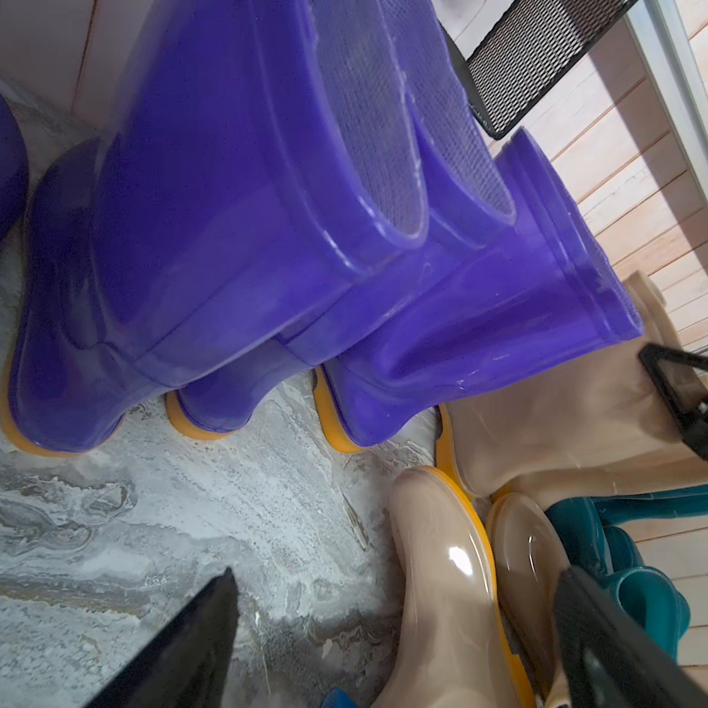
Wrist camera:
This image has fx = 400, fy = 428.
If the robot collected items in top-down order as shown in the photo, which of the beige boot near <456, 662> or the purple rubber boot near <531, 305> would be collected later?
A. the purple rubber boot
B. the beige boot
B
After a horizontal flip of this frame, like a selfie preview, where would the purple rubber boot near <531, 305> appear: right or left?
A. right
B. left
B
